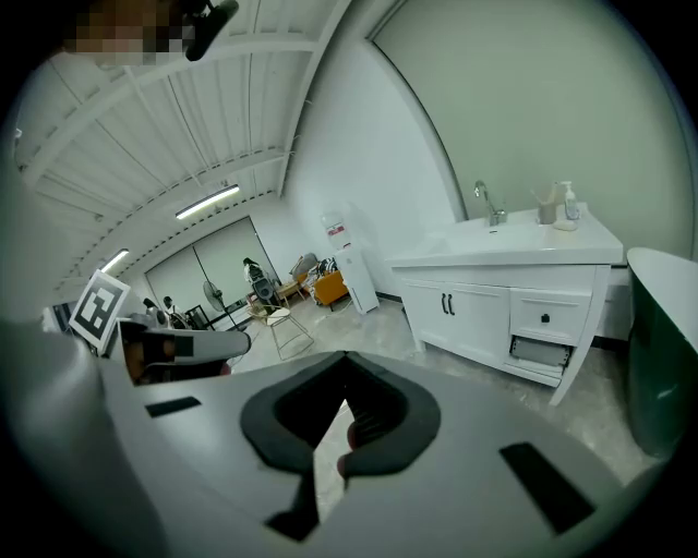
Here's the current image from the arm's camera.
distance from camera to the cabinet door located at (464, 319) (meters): 0.70
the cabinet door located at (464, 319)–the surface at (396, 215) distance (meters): 1.02
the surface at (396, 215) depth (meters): 1.39
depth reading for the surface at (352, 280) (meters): 1.99
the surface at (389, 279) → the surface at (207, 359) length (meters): 1.92
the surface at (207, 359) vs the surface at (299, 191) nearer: surface at (207, 359)
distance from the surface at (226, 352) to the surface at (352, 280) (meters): 1.87
